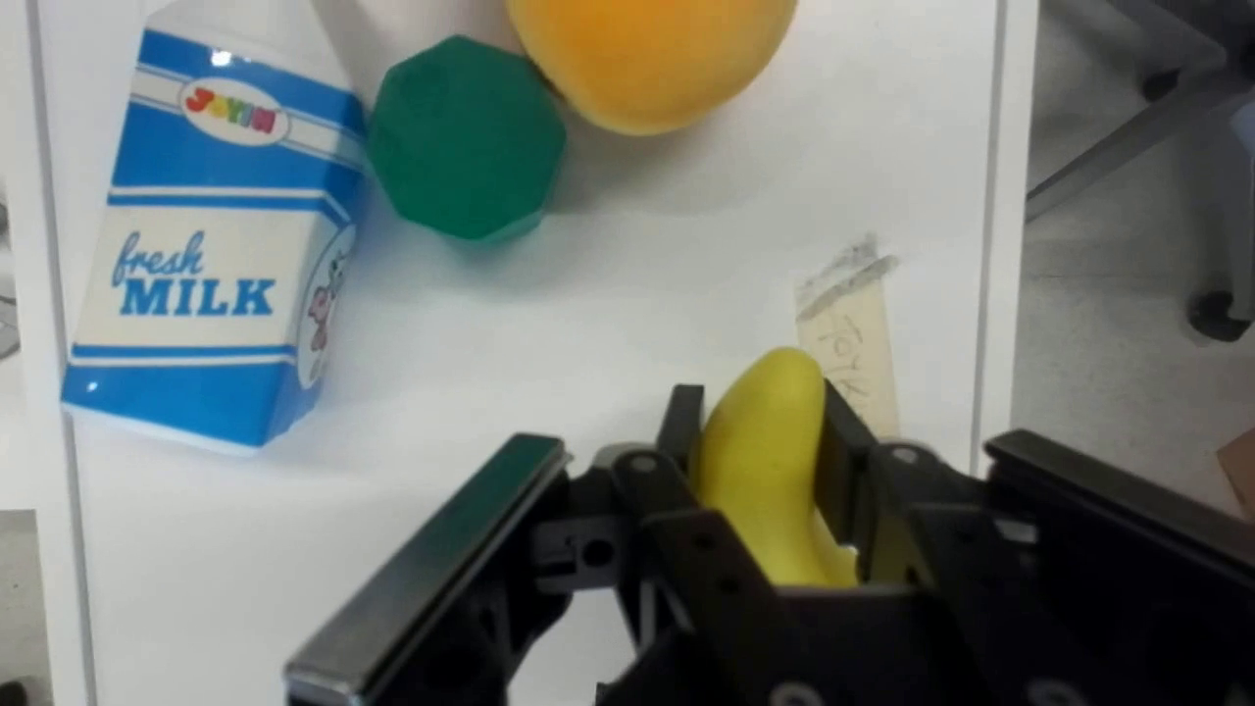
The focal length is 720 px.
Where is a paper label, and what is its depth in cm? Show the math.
Position in the image: (852, 347)
Opposite edges: (798, 336), (889, 335)
Span in pixels = sqrt((889 - 798)^2 + (336 - 335)^2) = 91 px
True span: about 2.5 cm
Depth = focal length * true span / span in pixels = 720 * 2.5 / 91 = 19.8 cm
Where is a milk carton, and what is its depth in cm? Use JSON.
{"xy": [207, 256], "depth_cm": 14.0}
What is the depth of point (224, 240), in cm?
14.0
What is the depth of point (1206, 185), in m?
1.09
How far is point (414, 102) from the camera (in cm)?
14.1
